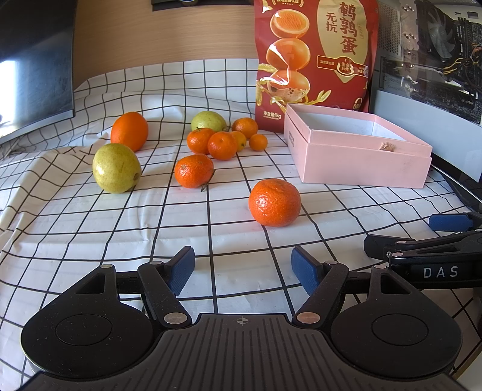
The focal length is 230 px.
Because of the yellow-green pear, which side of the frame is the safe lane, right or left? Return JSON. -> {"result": "right"}
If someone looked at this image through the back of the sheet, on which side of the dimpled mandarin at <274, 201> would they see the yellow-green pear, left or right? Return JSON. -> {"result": "right"}
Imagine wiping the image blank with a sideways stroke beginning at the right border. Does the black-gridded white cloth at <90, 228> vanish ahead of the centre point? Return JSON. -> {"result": "no"}
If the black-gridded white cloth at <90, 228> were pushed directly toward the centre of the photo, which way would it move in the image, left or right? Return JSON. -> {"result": "right"}
